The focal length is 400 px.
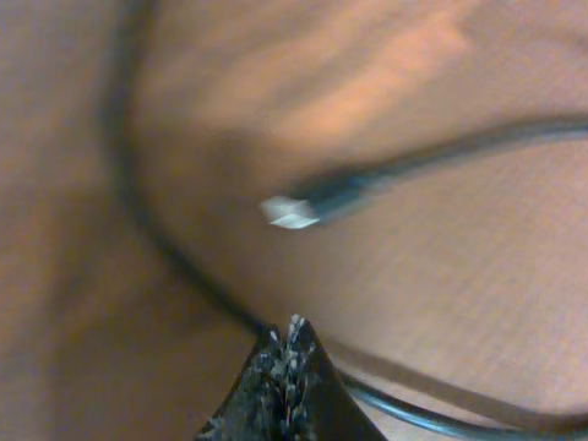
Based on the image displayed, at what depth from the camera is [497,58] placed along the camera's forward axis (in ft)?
0.49

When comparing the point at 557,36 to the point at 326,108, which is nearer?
the point at 326,108

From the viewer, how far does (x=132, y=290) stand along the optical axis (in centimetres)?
10.8

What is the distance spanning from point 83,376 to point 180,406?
0.03 metres

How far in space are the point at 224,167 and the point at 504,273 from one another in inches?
3.80

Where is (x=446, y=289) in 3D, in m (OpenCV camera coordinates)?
(0.048, 0.022, 0.127)

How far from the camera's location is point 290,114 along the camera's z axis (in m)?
0.13

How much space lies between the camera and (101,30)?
0.12 meters

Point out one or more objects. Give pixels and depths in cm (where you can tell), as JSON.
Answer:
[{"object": "thin black cable", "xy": [178, 259]}, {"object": "small white-tipped plug", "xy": [290, 211], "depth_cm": 12.1}]

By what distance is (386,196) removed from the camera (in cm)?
13.0

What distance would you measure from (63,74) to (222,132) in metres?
0.05

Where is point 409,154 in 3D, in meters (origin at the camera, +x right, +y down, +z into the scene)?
(0.039, -0.022, 0.134)

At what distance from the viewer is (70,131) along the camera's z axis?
0.11 m

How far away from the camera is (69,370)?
0.332 ft

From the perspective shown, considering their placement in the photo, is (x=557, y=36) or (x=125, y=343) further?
(x=557, y=36)

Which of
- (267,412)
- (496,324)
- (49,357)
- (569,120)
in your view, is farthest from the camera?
(569,120)

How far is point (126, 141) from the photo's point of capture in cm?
11.6
